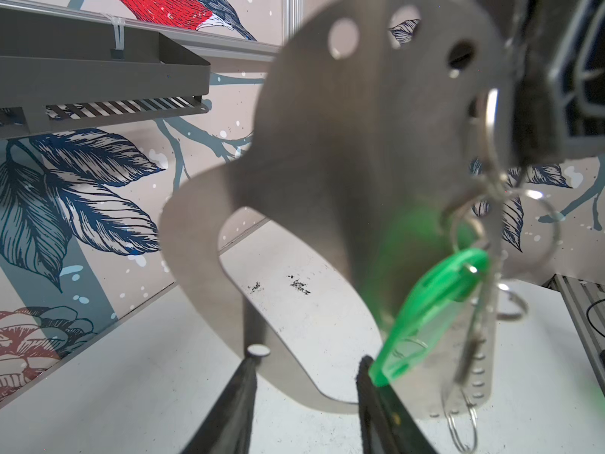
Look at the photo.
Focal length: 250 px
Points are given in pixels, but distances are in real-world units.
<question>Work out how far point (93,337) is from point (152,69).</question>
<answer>0.436 m.</answer>
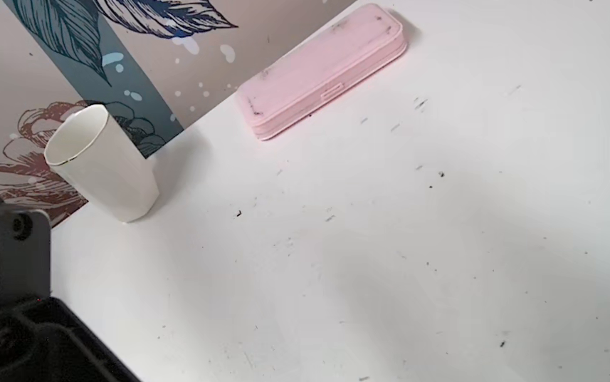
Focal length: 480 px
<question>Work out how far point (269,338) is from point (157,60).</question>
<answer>0.434 m.</answer>
